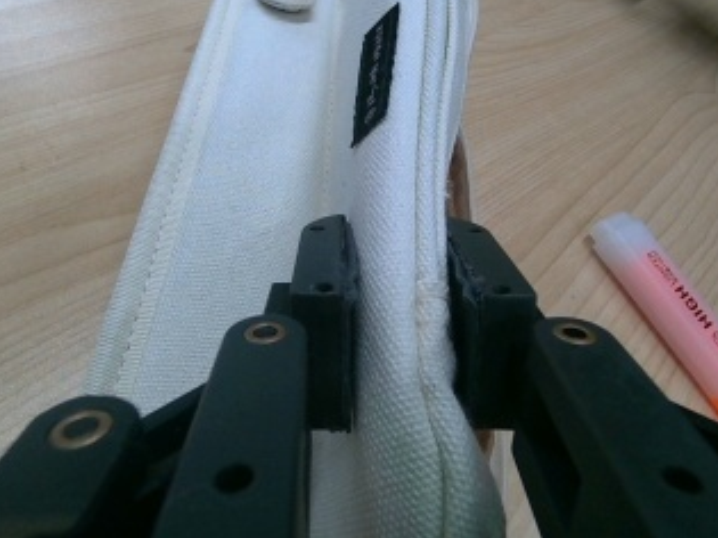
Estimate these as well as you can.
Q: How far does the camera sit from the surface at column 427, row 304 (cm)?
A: 9 cm
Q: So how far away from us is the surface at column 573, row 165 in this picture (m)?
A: 0.24 m
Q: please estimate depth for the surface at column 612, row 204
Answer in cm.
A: 24 cm
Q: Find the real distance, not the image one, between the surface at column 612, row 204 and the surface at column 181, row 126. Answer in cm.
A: 20 cm
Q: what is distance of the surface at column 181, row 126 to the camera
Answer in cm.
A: 18 cm
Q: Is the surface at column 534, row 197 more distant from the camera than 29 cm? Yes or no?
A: no
